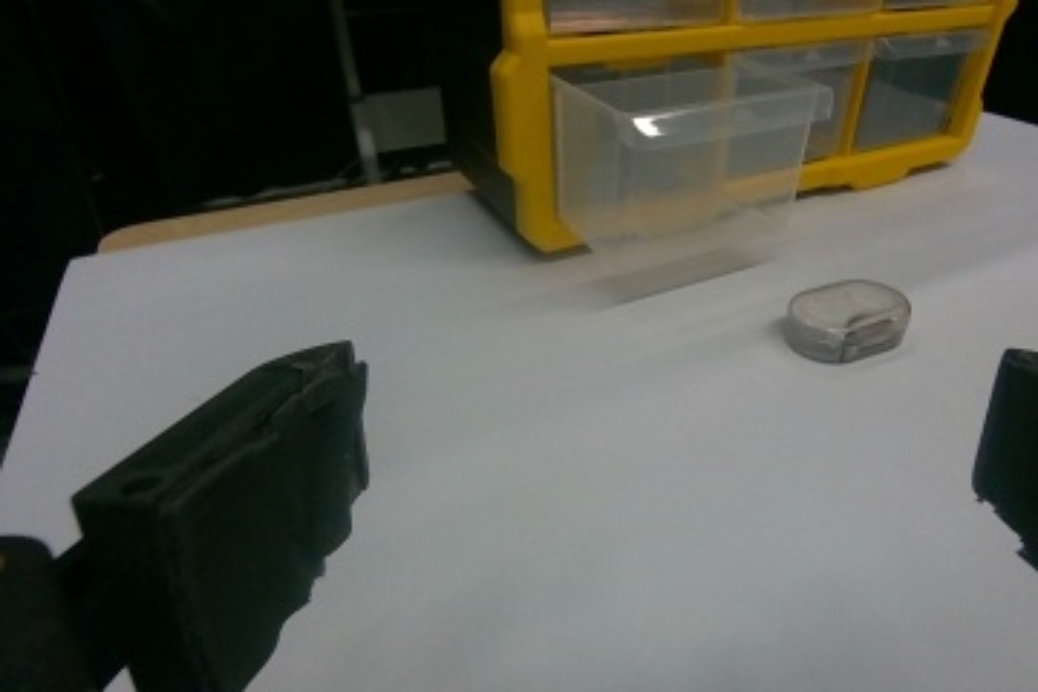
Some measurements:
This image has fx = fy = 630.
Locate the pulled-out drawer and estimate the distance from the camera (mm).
column 690, row 151, 295 millimeters
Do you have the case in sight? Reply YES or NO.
YES
